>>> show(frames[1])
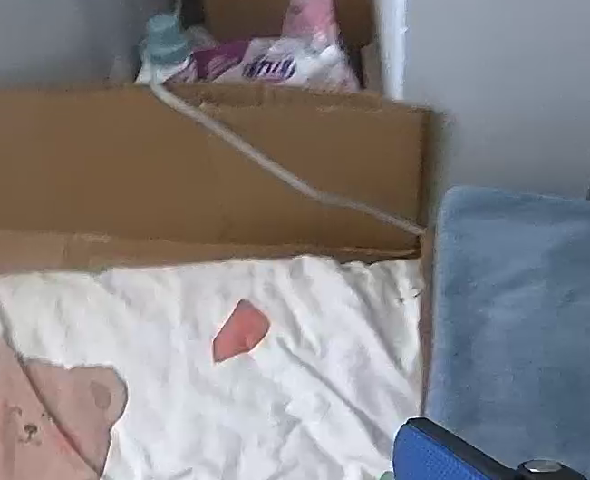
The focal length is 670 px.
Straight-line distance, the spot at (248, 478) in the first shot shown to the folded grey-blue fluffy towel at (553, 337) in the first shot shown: 0.32 metres.
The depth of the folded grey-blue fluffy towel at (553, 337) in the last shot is 0.52 metres.
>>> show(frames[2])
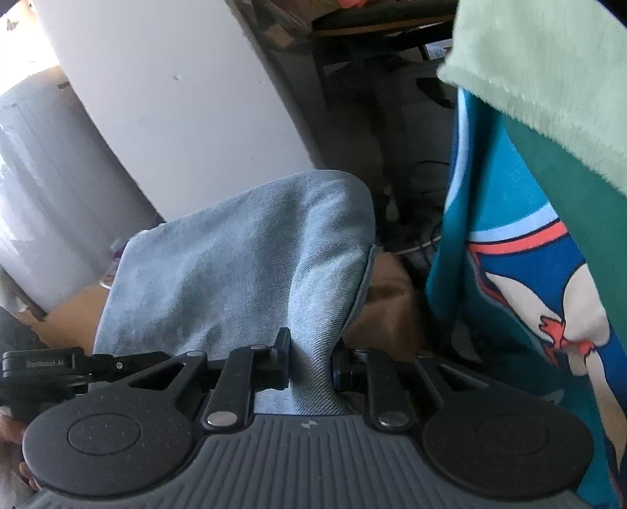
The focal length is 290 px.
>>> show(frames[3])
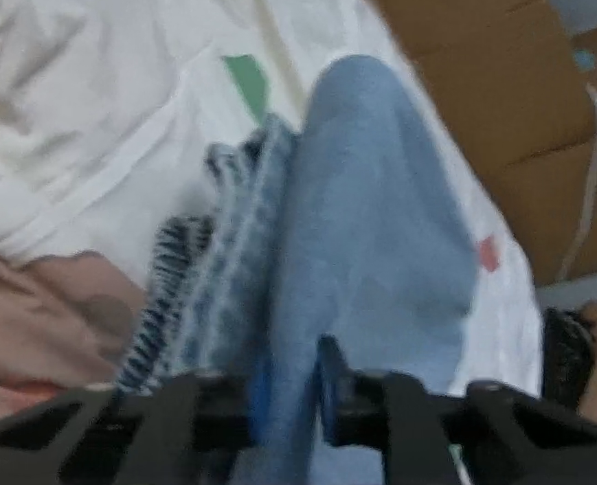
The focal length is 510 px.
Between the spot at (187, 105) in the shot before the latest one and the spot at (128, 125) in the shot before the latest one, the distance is 0.09 metres.
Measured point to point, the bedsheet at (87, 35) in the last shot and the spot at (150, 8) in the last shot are 0.06 metres apart.
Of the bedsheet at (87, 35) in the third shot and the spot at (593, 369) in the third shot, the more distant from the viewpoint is the spot at (593, 369) in the third shot.
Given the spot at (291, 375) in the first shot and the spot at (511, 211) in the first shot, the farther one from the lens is the spot at (291, 375) in the first shot.
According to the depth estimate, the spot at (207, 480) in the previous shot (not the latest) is 0.04 metres from the camera.
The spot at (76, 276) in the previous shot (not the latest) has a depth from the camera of 0.54 metres.
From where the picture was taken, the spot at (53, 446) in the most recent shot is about 0.07 metres away.
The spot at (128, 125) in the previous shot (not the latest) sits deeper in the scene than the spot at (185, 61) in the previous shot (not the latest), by 0.04 metres.
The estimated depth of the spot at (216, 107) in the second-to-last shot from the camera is 0.29 metres.
